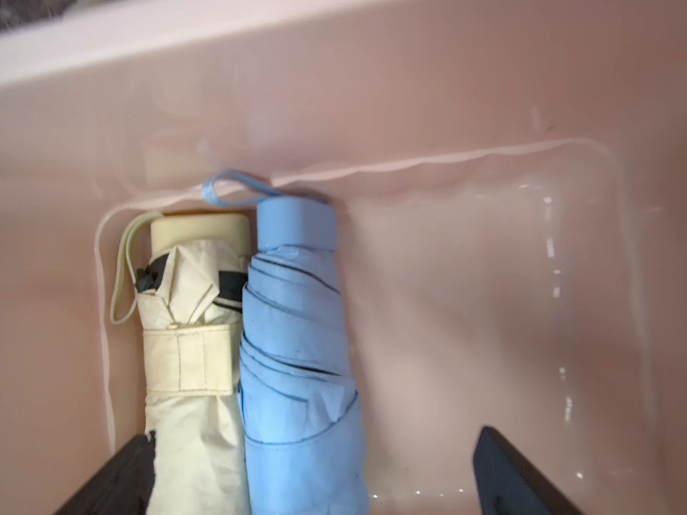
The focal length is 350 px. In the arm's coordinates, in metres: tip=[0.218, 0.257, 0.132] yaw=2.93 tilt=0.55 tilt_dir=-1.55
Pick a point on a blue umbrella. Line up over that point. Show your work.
Blue umbrella: at (299, 399)
Spot straight below the gripper: (328, 389)
Gap right in the picture ≈ -0.013 m
Gap up in the picture ≈ -0.003 m
Picture right, in the arm's axes = (cos(yaw), sin(yaw)) = (cos(2.93), sin(2.93)) = (-0.978, 0.210)
Picture up, in the arm's axes = (-sin(yaw), cos(yaw)) = (-0.210, -0.978)
Move = gap right * picture right + gap up * picture up = -0.013 * (-0.978, 0.210) + (-0.003) * (-0.210, -0.978) = (0.013, 0.000) m
Target = tip + move = (0.218, 0.257) + (0.013, 0.000) = (0.231, 0.257) m
Distance to move = sqrt(0.013^2 + 0.000^2) = 0.013 m
Lined up before moving (within 0.02 m)? 0.013 < 0.02, so yes
